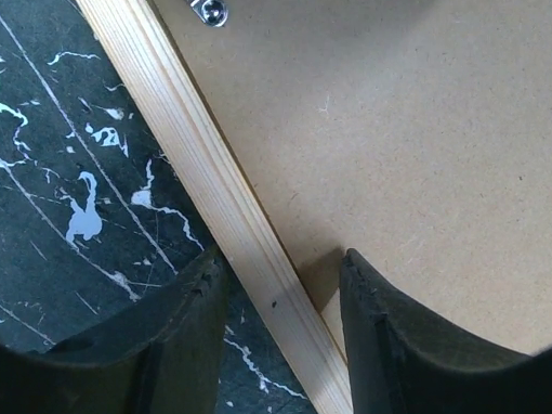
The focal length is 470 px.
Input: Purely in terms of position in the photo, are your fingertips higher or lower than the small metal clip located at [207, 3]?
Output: lower
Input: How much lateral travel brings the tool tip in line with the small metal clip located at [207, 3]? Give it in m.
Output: 0.021 m to the left
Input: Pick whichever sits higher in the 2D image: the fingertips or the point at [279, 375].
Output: the fingertips
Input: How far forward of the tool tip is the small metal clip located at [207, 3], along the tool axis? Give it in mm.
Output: 45 mm
